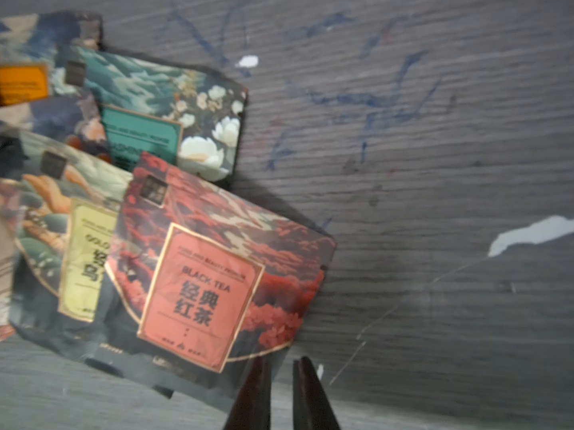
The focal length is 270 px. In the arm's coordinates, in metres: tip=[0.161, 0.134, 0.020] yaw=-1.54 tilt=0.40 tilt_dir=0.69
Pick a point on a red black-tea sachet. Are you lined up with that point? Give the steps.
Red black-tea sachet: pixel (207, 282)
Going straight down, the gripper lands at: (295, 356)
Offset right in the image: about -0.029 m
Offset up in the image: about 0.029 m
Image right, in the arm's axes = (cos(yaw), sin(yaw)) = (cos(-1.54), sin(-1.54)) = (0.031, -1.000)
Image up, in the arm's axes = (-sin(yaw), cos(yaw)) = (1.000, 0.031)
Move = offset right * image right + offset up * image up = -0.029 * (0.031, -1.000) + 0.029 * (1.000, 0.031) = (0.028, 0.030) m
New position = tip + move = (0.161, 0.134) + (0.028, 0.030) = (0.189, 0.164) m
Distance to move = sqrt(0.028^2 + 0.030^2) = 0.041 m
Lined up (within 0.02 m)? 0.041 >= 0.02, so no
